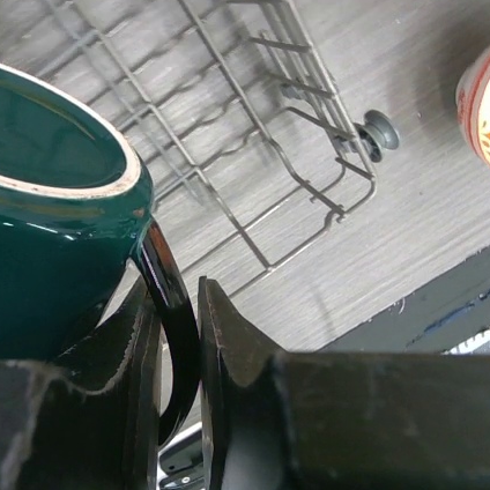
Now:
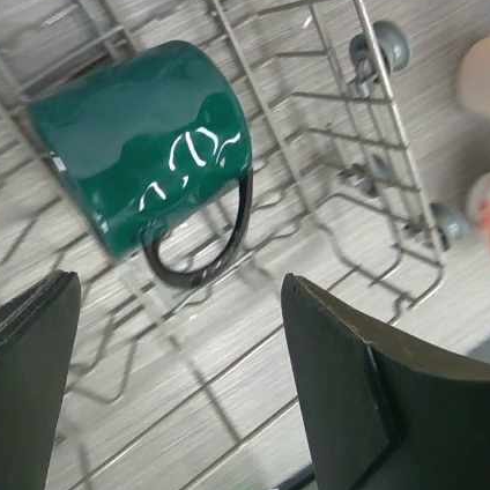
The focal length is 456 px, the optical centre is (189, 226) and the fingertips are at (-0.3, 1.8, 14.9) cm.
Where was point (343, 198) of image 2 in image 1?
[293, 111]
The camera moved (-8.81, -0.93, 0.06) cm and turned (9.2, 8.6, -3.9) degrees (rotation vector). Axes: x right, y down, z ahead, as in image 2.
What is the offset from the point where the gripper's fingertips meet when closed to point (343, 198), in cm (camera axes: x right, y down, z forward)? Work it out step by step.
Match in image 1: (293, 111)
Lens distortion: small
Corrected for the turn = (293, 111) rotated by (-9.2, -8.6, 3.9) degrees = (226, 193)
Parallax in x = 226 − 343 = -117 px
Pixels from centre = 226 − 189 = 37 px
Depth = (focal length × move right − pixels from centre × move ahead) / parallax = (456 × (-8.81) − 37 × 0.06) / (-117) = (-4017.36 − 2.22) / (-117) = -4019.58 / (-117) = 34.4 cm
Right of the camera = (x − centre x) × depth / focal length = (343 − 189) × 34.4 / 456 = 11.6 cm
Down from the camera = (y − centre y) × depth / focal length = (198 − 226) × 34.4 / 456 = -2.1 cm
Offset = (right, down, depth) − fingertips = (11.6, -2.1, 34.4) − (-0.3, 1.8, 14.9) = (11.9, -3.9, 19.5) cm
Is that point where the fingertips would close? no
